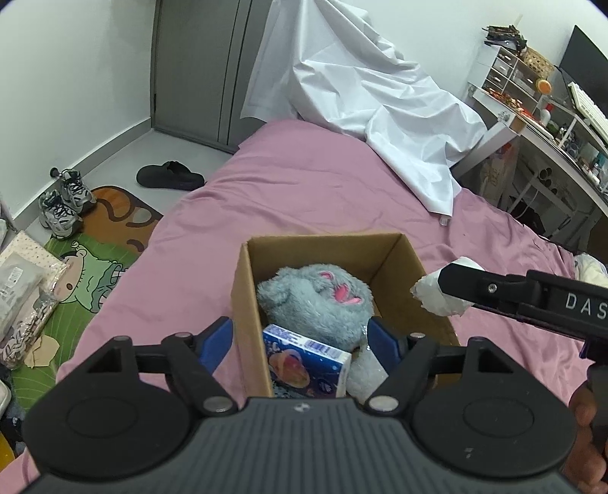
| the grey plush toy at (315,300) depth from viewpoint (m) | 0.226 |
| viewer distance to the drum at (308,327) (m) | Drum not visible. |
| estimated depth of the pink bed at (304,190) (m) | 0.428 |
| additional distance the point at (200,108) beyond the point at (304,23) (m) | 0.678 |
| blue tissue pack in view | 1. |
